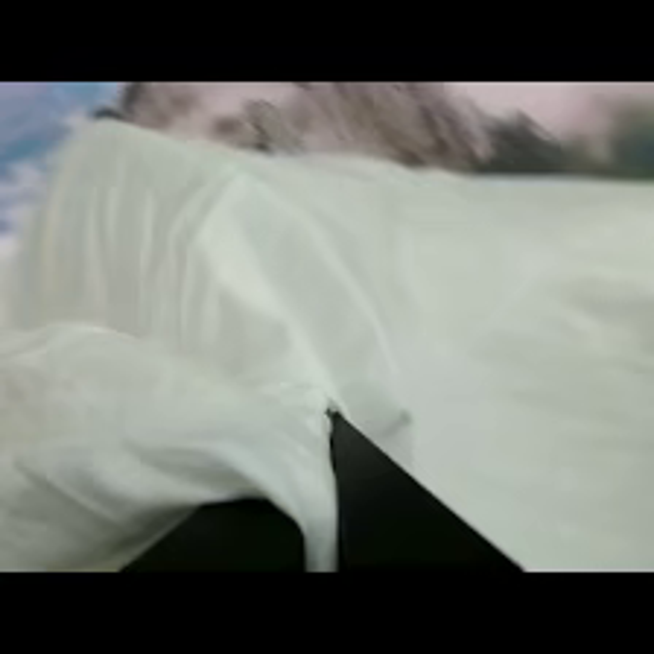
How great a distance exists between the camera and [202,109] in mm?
600

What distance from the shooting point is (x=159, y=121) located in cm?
59.2

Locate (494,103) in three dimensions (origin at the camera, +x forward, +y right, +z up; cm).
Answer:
(61.5, 16.7, 20.6)

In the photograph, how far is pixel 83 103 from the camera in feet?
1.948

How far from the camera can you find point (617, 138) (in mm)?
604

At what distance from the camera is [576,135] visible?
0.602 meters

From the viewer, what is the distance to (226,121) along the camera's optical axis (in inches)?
23.45

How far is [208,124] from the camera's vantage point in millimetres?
594

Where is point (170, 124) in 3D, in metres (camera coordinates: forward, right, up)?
(0.592, -0.113, 0.181)

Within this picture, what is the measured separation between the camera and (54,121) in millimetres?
582

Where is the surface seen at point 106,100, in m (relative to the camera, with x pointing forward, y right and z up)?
(0.597, -0.169, 0.202)

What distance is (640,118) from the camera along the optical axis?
0.618 m
